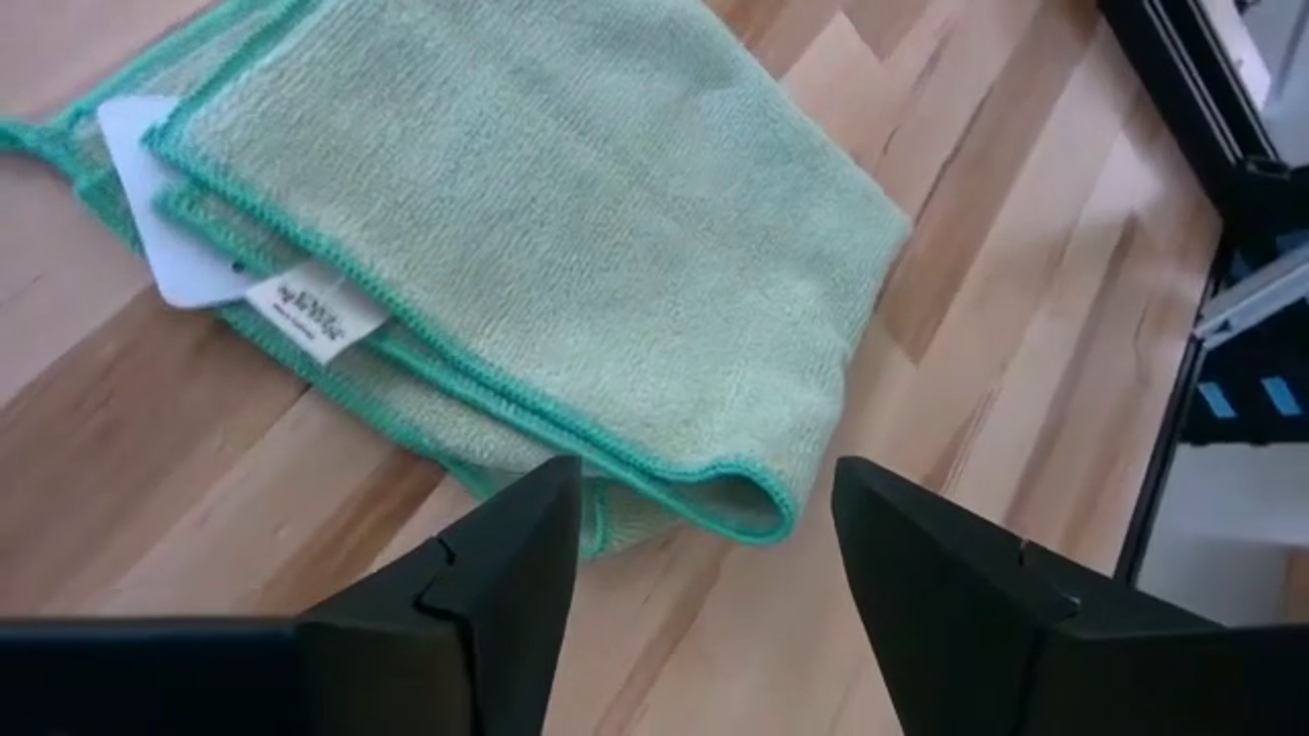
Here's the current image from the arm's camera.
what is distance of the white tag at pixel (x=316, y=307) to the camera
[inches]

approximately 6.5 inches

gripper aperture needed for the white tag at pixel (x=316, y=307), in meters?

approximately 0.024 meters

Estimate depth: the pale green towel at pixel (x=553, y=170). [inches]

approximately 8.2 inches

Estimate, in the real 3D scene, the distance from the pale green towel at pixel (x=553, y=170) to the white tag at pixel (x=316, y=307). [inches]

approximately 3.3 inches

